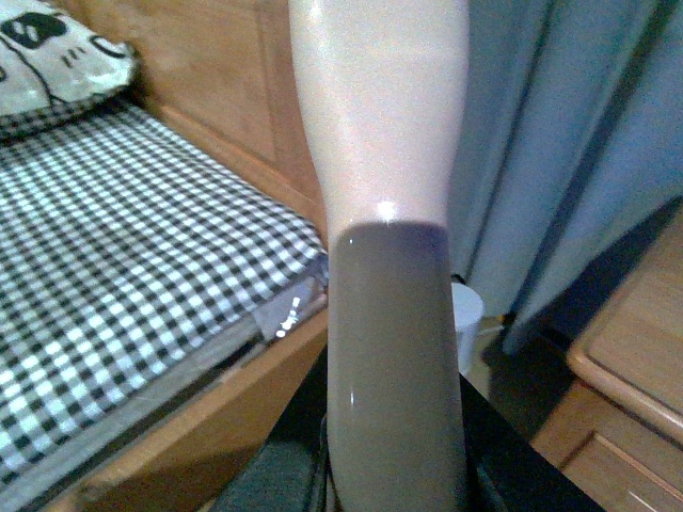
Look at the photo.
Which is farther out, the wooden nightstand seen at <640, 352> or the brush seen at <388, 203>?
the wooden nightstand
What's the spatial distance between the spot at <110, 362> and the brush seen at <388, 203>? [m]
0.415 meters
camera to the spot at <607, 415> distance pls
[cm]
38.8 centimeters
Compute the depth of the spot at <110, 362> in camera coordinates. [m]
0.404 meters
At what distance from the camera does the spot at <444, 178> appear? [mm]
83 millimeters
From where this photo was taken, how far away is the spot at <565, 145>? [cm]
66.9 centimeters
